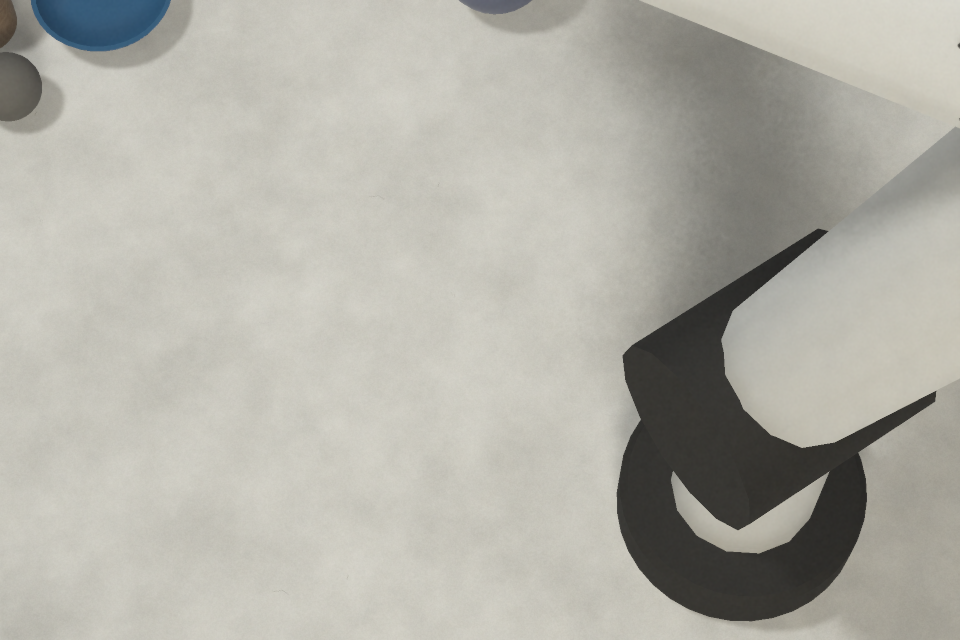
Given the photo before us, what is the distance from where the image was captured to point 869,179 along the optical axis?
4.213ft

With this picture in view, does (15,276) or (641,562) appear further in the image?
(15,276)

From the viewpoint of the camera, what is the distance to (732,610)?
1.155 meters

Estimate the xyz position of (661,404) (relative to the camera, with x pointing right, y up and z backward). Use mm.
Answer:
(84, -39, -1030)

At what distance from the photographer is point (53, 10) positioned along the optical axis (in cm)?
131.9

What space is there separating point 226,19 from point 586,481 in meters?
0.359

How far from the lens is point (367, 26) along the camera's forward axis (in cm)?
132.5

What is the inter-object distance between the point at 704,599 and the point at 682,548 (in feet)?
0.093

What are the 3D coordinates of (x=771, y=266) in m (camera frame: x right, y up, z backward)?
(0.135, 0.025, -1.030)

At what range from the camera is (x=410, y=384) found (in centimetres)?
123.1

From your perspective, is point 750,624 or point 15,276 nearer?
point 750,624

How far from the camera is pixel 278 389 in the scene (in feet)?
4.033

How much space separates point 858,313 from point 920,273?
2.63 inches

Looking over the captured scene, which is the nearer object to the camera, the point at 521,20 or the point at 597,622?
the point at 597,622

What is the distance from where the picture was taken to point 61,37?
1.297 meters

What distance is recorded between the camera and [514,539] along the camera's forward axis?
1.194 m

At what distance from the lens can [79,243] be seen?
1.266 m

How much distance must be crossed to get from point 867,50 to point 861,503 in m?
0.569

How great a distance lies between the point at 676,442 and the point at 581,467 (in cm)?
17.5

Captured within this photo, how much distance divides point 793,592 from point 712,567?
4.3 centimetres

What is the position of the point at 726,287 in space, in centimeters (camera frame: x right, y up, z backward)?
(11.4, 1.5, -103.2)
